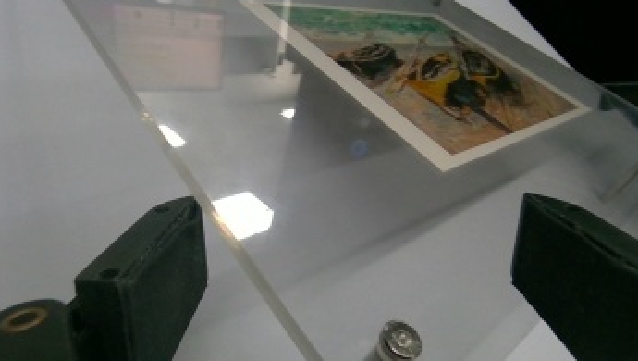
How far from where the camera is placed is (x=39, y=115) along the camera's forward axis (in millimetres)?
141

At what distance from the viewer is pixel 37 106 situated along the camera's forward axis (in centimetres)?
14.3

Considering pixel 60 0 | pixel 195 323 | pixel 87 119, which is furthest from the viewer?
pixel 60 0

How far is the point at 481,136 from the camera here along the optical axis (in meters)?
0.174

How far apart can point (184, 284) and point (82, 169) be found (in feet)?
0.262

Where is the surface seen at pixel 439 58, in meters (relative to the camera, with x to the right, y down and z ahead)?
(0.068, -0.069, 0.229)

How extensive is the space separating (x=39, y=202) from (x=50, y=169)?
0.013 meters

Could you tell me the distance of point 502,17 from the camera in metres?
0.458

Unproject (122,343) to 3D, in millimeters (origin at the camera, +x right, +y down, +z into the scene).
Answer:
(-31, 26, 62)

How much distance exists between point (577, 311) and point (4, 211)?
152 millimetres

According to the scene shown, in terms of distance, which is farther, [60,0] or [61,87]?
[60,0]

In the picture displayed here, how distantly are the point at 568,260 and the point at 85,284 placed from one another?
8.8 cm

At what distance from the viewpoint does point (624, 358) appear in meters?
0.068

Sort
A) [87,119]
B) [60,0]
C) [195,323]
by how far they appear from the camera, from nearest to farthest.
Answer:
[195,323] → [87,119] → [60,0]

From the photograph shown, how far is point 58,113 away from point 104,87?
0.022m

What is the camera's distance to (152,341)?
0.227 feet

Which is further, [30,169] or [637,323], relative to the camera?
[30,169]

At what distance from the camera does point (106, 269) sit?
6.3cm

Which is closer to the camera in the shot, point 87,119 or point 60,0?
point 87,119

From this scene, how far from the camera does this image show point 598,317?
0.241 ft

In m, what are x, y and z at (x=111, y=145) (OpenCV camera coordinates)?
(-0.076, -0.013, 0.147)

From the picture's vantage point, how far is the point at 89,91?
0.156m

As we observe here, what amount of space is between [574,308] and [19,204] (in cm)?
15.0
